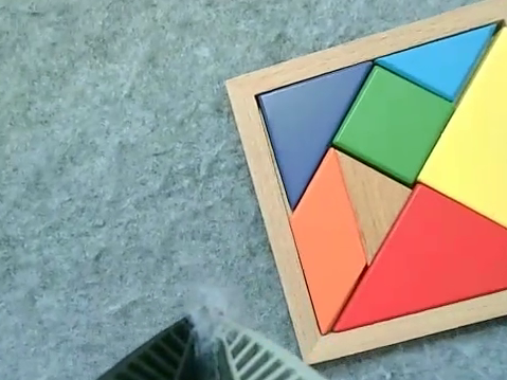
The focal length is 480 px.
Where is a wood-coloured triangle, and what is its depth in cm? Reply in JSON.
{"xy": [375, 200], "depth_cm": 18.7}
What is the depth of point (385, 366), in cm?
19.5
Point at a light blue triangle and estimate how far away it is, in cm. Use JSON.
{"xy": [445, 56], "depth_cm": 18.5}
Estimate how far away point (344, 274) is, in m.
0.188
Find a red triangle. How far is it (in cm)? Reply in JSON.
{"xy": [439, 264], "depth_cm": 18.5}
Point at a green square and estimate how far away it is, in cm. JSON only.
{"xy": [392, 119], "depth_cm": 18.6}
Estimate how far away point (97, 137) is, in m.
0.208
